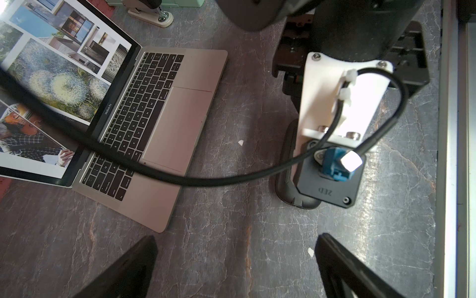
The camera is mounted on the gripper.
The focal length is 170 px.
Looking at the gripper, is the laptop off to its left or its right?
left

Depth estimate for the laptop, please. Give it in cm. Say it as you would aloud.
thirty-four centimetres

